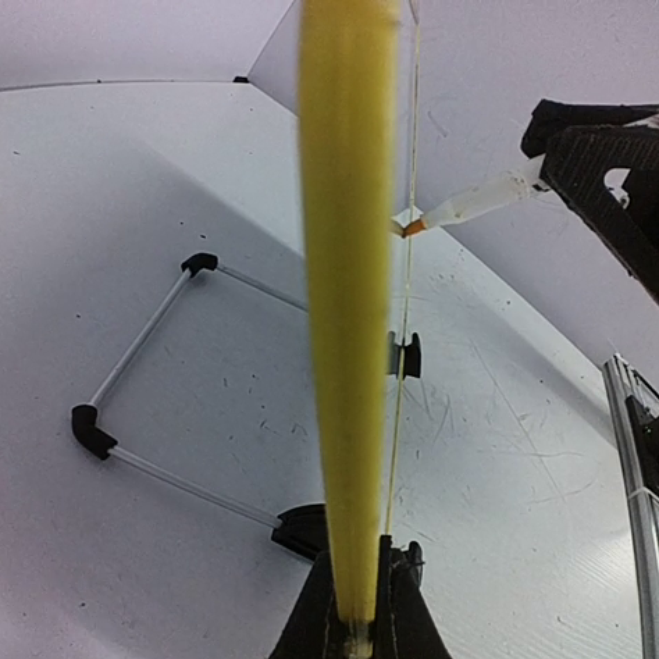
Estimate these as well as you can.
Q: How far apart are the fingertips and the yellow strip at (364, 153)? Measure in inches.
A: 3.4 in
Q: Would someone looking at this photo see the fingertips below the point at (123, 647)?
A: no
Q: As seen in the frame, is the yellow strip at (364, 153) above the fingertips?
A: yes
